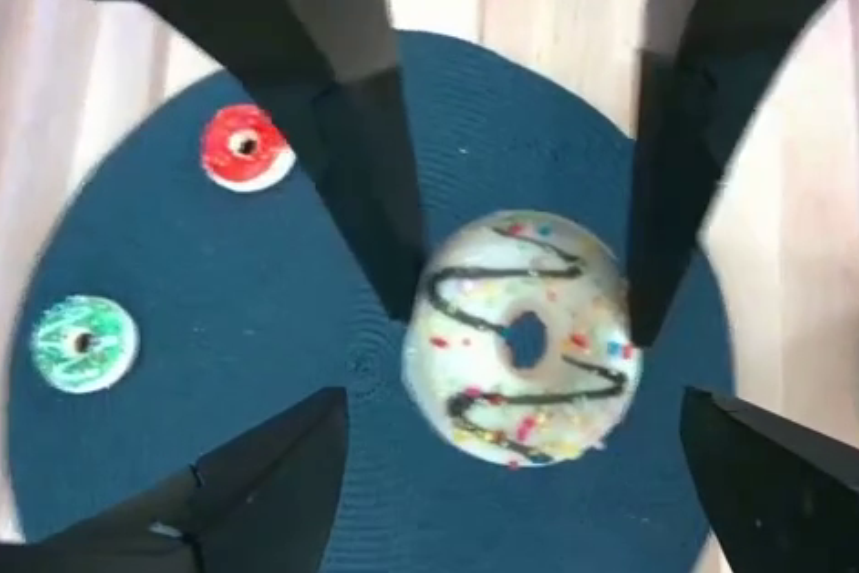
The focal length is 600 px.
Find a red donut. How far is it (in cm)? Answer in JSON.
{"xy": [247, 156], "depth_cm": 31.8}
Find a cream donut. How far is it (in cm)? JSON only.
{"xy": [522, 263], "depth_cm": 11.1}
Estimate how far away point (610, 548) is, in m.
0.285
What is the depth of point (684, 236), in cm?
9.9
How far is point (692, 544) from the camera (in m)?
0.282
